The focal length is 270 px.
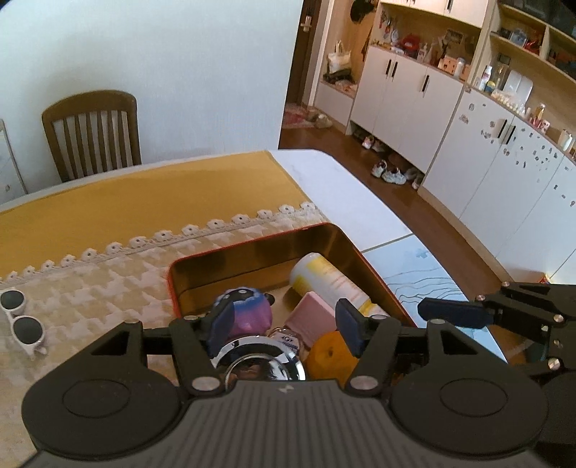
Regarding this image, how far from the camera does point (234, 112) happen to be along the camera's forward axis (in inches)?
42.39

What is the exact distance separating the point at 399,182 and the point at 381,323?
2.093m

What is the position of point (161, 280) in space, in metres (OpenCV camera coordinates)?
(-0.136, 0.044, 0.270)

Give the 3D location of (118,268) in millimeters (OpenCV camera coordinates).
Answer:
(-193, 33, 268)

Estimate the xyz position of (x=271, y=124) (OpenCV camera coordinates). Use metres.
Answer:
(-0.066, -0.558, 1.213)

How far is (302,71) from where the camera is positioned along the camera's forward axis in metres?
2.539

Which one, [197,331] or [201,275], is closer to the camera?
[197,331]

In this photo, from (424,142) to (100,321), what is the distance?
210.0 cm

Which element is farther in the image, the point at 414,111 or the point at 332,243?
the point at 414,111

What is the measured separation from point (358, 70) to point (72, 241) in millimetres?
2900

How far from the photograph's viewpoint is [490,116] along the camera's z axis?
1.190m

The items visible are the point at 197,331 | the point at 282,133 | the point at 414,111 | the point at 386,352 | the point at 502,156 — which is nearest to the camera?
the point at 386,352

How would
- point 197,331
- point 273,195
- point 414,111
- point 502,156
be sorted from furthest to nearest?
point 414,111 → point 502,156 → point 273,195 → point 197,331

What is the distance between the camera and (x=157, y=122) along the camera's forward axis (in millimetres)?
938

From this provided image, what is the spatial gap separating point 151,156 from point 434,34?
2332 mm

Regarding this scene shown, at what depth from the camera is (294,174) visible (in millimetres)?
453

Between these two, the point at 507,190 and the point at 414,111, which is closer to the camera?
the point at 507,190

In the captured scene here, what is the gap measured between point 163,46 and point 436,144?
5.865ft

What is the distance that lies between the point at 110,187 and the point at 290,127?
233.6 cm

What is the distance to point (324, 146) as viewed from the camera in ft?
7.287

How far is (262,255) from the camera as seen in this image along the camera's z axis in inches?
10.84

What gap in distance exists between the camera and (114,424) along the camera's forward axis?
3.8 cm

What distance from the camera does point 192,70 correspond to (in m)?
0.852
